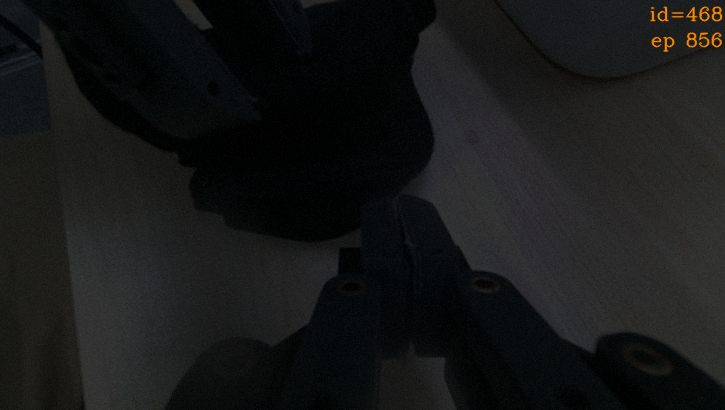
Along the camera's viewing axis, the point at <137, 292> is one hundred twenty-three millimetres out.
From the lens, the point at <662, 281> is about one hundred eighteen millimetres away.
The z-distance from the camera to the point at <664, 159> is one hundred thirty-four millimetres.
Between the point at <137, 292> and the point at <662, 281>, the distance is one hundred seventy-one millimetres.
